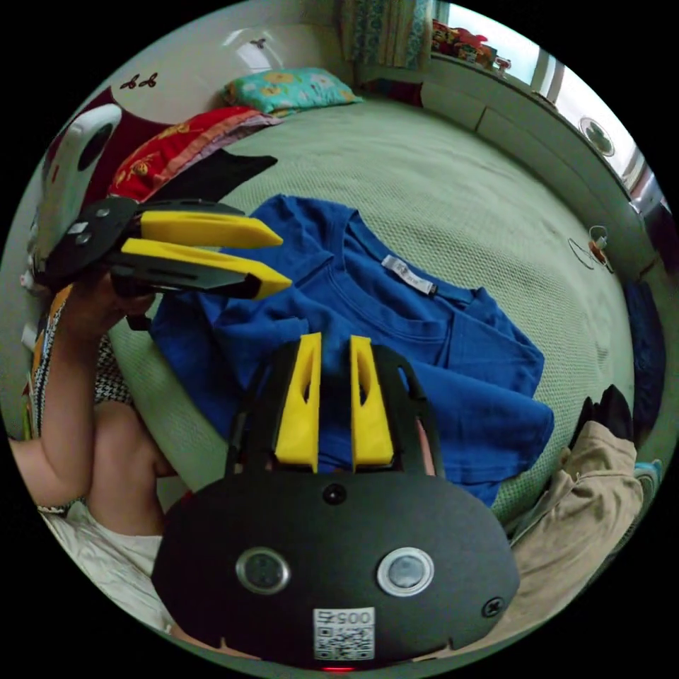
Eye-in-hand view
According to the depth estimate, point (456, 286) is 24.9 cm from the camera.
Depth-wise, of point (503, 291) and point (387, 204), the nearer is point (503, 291).
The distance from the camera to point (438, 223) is 27.6 cm.
